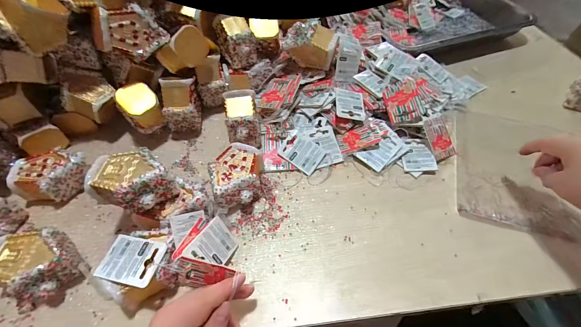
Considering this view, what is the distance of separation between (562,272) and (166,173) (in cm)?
44.4

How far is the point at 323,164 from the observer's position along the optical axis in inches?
15.64

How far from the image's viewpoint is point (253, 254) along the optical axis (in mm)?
325

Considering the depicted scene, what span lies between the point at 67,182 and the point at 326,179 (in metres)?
0.343

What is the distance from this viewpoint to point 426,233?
13.22 inches

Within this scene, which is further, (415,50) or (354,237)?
(415,50)

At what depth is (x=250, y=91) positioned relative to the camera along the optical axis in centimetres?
39.8

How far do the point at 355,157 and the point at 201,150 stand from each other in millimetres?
235

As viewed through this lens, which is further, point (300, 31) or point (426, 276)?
point (300, 31)

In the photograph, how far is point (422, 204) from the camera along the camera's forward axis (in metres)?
0.361

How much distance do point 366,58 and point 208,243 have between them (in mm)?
411

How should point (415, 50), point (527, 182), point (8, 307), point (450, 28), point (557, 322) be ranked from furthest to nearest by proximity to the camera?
point (557, 322) → point (450, 28) → point (415, 50) → point (527, 182) → point (8, 307)

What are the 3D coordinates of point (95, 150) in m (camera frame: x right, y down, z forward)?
(-0.301, -0.019, 0.425)

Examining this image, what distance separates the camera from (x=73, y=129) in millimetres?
434

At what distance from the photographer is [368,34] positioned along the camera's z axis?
51.4 cm

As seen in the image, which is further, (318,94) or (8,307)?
(318,94)

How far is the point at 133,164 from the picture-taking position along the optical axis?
0.301 m

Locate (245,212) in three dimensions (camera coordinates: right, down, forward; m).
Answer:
(-0.058, 0.064, 0.358)

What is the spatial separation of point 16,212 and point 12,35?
212 millimetres

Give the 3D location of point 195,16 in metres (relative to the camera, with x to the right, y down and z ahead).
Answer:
(-0.139, -0.215, 0.402)

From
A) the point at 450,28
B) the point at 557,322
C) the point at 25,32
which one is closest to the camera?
the point at 25,32

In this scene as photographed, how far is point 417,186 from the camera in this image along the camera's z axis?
37.7 centimetres

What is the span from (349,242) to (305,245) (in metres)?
0.054
